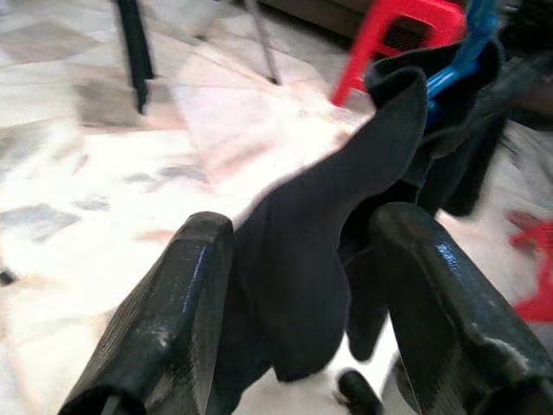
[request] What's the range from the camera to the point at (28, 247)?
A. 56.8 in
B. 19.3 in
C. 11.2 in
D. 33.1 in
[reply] D
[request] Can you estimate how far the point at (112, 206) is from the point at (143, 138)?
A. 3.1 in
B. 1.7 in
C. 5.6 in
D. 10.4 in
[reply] D
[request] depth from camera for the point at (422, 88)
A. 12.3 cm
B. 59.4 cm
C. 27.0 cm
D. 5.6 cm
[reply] A
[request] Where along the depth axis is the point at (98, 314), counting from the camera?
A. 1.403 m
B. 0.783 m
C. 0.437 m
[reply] B
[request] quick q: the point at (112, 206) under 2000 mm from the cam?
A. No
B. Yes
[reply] B
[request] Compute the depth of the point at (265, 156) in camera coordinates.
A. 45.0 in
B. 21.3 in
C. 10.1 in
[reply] A
